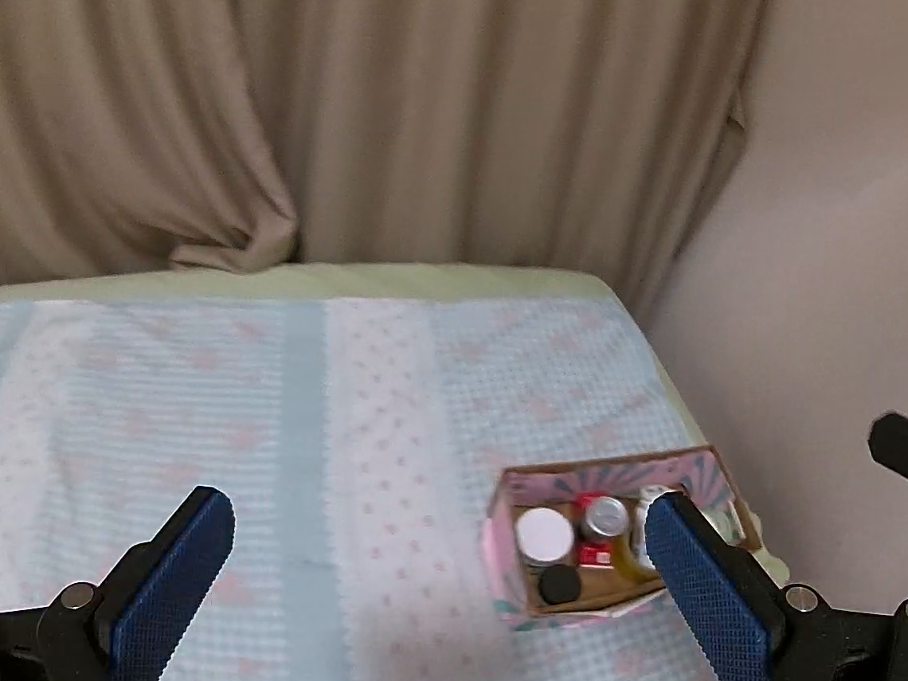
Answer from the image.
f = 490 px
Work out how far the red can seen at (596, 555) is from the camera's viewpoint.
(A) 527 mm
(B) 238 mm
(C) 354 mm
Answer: (A)
